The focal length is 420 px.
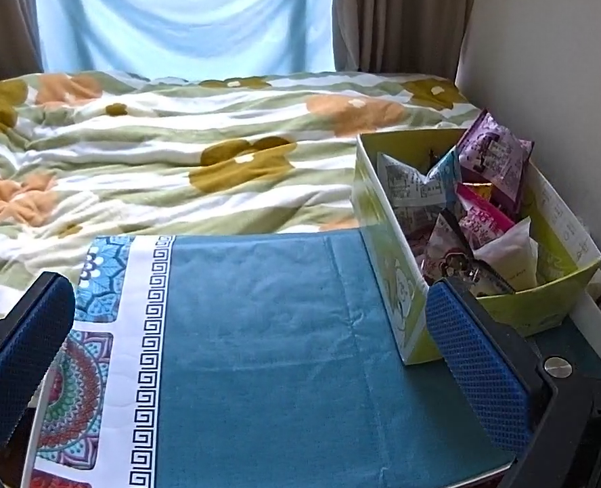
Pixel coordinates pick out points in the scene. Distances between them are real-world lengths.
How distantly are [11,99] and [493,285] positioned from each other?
4.428 feet

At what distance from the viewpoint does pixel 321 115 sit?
1.13m

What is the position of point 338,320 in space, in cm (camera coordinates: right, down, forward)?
(4.6, 9.3, 50.0)

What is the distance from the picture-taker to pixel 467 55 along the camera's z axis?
4.689 ft

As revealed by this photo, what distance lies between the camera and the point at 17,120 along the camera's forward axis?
1.01 meters

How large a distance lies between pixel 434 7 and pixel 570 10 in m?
0.65

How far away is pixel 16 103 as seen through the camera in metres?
1.02

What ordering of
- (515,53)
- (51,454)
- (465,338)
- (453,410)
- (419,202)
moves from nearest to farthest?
(465,338) → (51,454) → (453,410) → (419,202) → (515,53)

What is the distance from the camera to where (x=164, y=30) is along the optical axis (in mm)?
1405

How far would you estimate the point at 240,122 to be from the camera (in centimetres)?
111.1

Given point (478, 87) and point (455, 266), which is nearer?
point (455, 266)

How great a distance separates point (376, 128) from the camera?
1.14 metres

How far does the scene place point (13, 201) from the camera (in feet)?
2.88

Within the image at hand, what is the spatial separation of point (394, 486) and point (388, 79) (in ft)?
4.47

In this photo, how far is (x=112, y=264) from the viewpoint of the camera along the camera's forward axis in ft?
1.77

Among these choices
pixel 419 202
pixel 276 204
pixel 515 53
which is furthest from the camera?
pixel 515 53

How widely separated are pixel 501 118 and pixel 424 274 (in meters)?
1.15

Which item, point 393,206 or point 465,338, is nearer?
point 465,338

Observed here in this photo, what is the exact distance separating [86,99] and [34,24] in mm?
461

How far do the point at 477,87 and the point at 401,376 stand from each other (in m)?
1.34

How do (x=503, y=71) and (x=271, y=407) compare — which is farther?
(x=503, y=71)

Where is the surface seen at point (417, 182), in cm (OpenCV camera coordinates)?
(13.7, -6.7, 46.6)

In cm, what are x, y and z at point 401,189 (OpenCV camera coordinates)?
(12.1, -6.2, 48.3)
